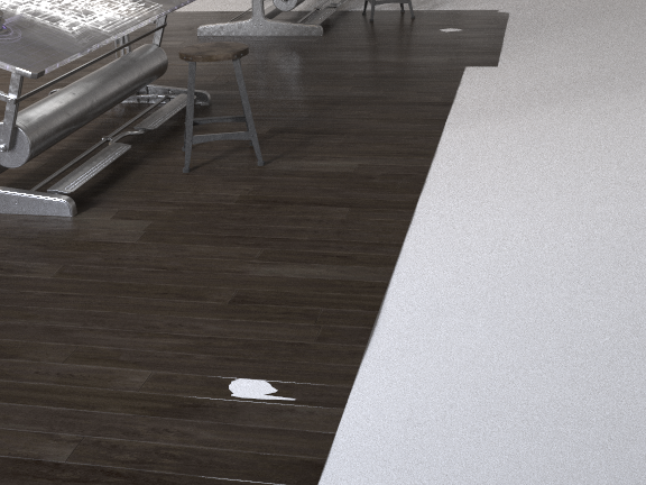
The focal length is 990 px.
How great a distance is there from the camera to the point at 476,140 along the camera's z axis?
470 cm

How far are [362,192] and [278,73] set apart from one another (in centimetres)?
229

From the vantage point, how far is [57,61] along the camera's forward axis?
12.4 feet

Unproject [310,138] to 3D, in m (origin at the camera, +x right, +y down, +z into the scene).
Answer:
(-0.06, -0.51, 4.85)

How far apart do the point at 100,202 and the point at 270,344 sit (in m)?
1.48

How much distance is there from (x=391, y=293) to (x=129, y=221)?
4.01 ft

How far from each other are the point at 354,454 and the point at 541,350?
71 cm

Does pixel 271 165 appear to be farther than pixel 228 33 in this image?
No

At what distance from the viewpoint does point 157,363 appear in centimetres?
287

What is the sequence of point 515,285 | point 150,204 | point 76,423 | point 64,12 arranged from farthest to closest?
point 64,12 → point 150,204 → point 515,285 → point 76,423

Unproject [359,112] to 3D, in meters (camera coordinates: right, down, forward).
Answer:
(0.19, -0.69, 5.25)

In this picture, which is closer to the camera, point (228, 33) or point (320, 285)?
point (320, 285)

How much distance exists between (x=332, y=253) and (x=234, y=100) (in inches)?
90.2

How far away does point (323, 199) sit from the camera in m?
4.05

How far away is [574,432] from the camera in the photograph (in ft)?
8.09

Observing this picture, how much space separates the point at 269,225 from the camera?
381 cm

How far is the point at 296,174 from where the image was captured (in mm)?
4343

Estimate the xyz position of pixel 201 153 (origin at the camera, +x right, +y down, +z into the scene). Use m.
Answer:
(-0.58, -0.42, 4.71)

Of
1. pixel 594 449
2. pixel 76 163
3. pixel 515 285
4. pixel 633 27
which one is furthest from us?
pixel 633 27

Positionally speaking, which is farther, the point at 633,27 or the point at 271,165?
the point at 633,27

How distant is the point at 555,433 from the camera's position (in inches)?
97.1

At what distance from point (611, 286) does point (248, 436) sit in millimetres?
1345

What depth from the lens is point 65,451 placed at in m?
2.48
